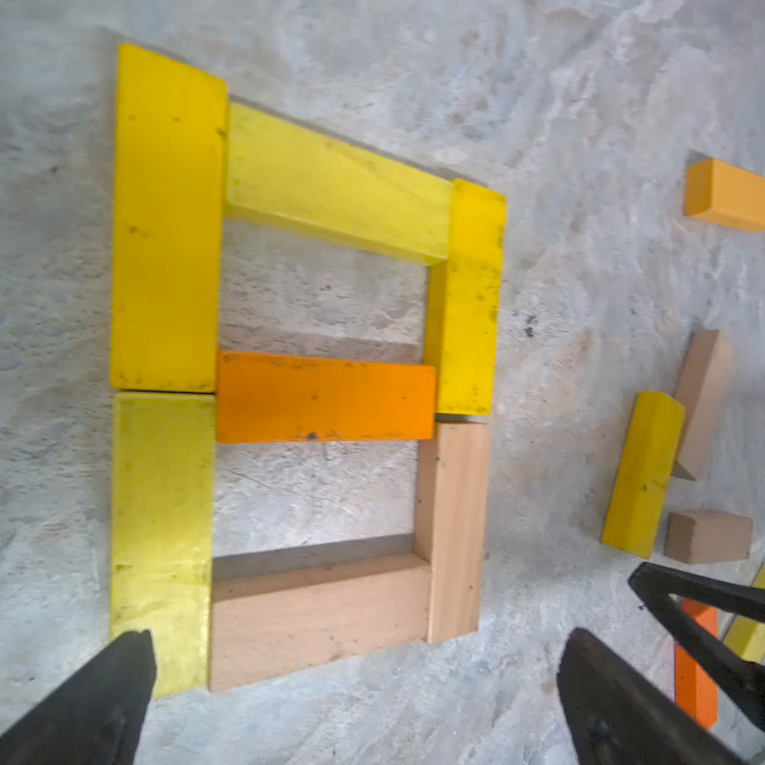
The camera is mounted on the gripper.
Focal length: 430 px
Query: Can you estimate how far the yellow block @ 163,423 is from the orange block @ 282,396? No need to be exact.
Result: About 4 cm.
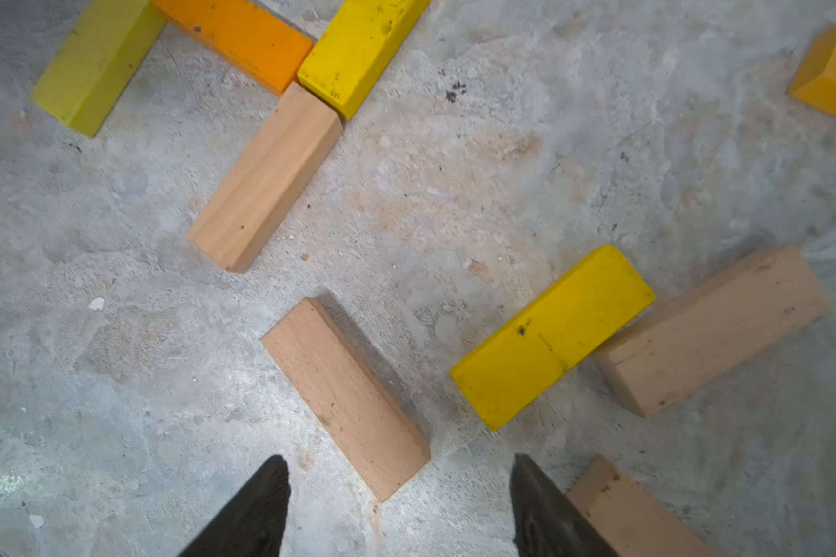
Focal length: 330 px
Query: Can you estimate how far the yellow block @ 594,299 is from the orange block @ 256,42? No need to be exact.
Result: About 20 cm.
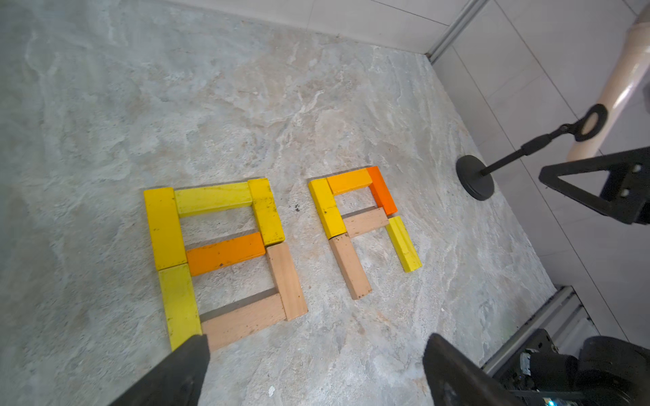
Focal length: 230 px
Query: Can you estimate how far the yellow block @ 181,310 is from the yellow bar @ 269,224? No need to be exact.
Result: About 13 cm.
